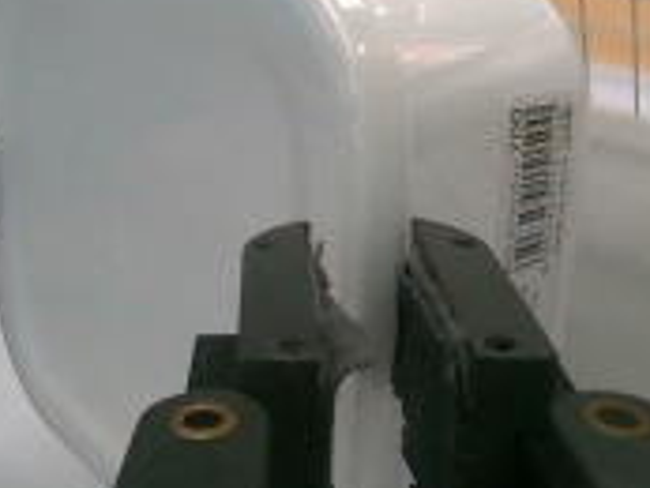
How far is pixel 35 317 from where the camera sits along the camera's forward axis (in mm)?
199

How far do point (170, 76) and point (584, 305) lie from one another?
0.229 meters

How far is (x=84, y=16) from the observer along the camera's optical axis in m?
0.171

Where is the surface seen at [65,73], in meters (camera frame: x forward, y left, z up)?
(0.178, 0.057, 0.038)

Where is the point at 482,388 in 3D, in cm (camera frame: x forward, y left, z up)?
(7.8, -1.5, -1.4)

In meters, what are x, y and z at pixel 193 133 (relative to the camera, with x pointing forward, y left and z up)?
(0.154, 0.025, 0.021)

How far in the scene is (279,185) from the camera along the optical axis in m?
0.131

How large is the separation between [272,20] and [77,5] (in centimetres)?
6.9

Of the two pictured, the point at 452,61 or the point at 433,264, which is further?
the point at 452,61

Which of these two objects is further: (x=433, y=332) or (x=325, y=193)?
(x=325, y=193)

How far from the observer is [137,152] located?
0.169 m

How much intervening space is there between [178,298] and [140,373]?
21 millimetres

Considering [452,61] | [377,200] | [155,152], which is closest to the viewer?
[377,200]

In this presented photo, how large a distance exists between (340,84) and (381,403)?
4.8cm

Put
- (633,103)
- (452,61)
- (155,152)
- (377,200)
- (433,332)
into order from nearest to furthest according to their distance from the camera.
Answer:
(433,332)
(377,200)
(452,61)
(155,152)
(633,103)

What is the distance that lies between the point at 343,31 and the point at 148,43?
6.4 centimetres

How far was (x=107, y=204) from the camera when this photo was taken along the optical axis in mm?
180

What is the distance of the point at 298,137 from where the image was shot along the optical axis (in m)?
0.121

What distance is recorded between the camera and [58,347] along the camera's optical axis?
0.195m

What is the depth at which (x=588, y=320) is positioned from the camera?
32.8cm

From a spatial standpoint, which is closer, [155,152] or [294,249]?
[294,249]

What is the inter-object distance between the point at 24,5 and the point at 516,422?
0.153 metres

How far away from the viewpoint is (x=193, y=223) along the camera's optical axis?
0.163 metres
